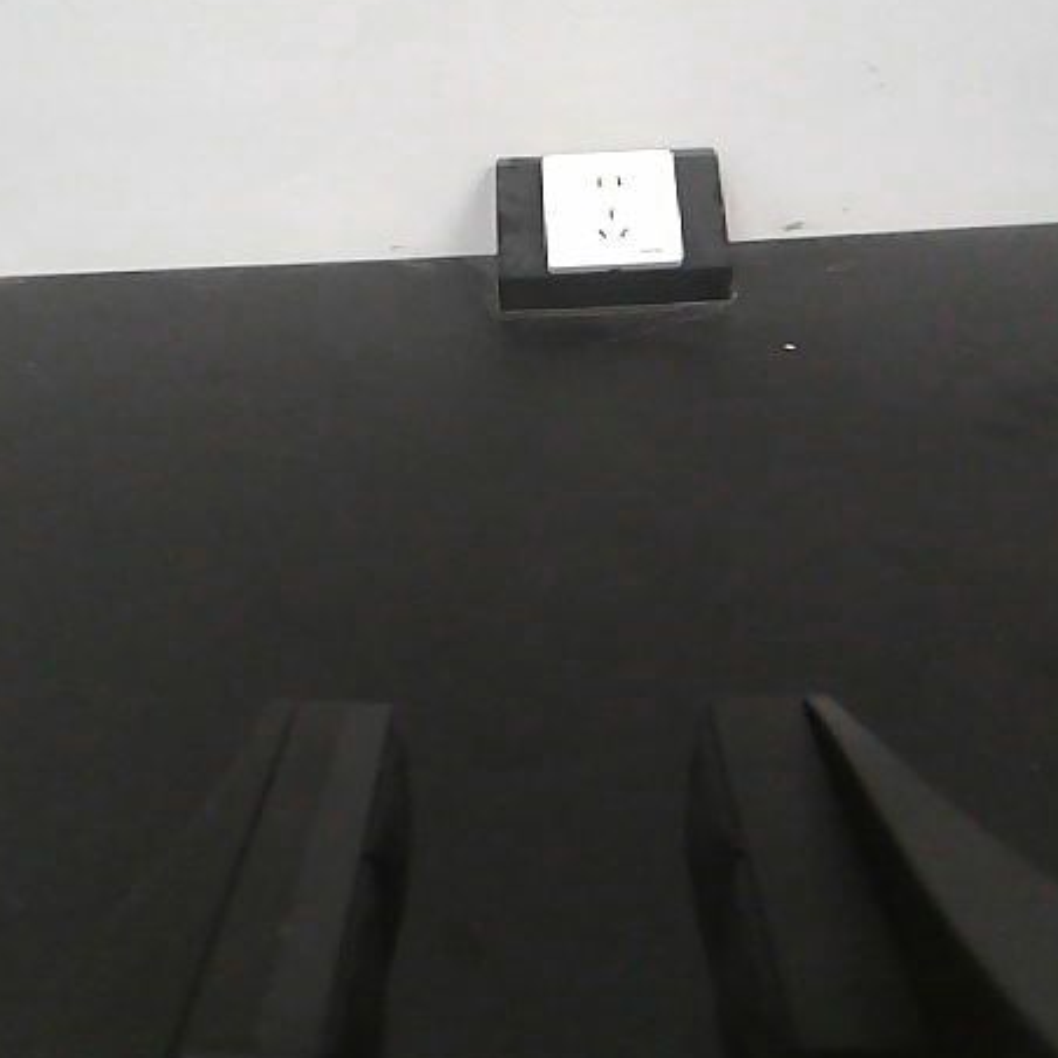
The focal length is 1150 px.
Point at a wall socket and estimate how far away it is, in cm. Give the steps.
Position in the image: (614, 216)
Edge pixels: (543, 214), (676, 207)
Span in pixels = √((676 − 543)² + (214 − 207)²) = 133 px
Real span ≈ 8.6 cm
Distance from the camera = focal length × real span ÷ span in pixels = 1150 × 8.6 ÷ 133 = 74.4 cm
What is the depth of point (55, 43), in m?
0.73
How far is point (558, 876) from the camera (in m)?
0.40
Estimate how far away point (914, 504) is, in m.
0.56
